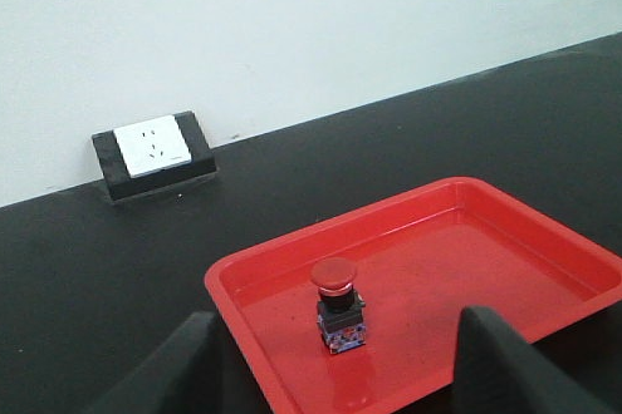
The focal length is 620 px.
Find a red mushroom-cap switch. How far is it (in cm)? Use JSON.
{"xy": [332, 274], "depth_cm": 50.4}
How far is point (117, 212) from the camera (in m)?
0.817
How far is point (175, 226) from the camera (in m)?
0.765
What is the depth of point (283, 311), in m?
0.588
